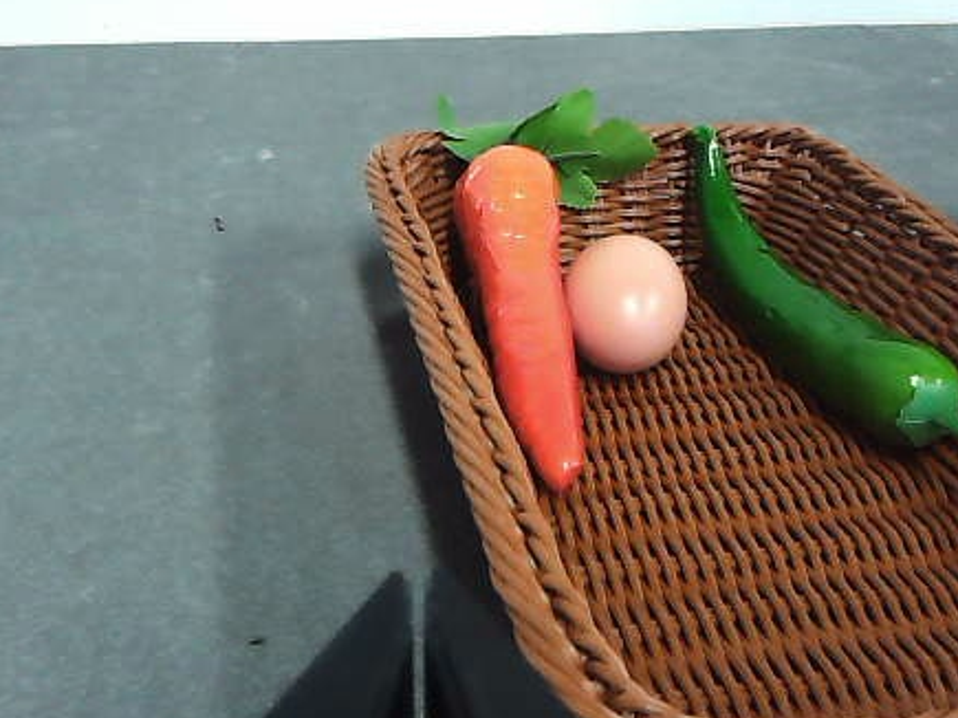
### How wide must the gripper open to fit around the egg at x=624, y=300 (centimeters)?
Best guess: 4.0 centimeters.

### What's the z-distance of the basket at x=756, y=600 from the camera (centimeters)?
27.1 centimeters from the camera.

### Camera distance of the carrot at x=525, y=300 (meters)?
The depth is 0.331 meters.

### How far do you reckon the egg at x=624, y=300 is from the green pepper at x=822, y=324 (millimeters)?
68 millimeters or so.

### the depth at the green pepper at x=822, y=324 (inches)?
The camera is 13.3 inches from the green pepper at x=822, y=324.

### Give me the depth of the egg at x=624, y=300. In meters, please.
The camera is 0.336 meters from the egg at x=624, y=300.

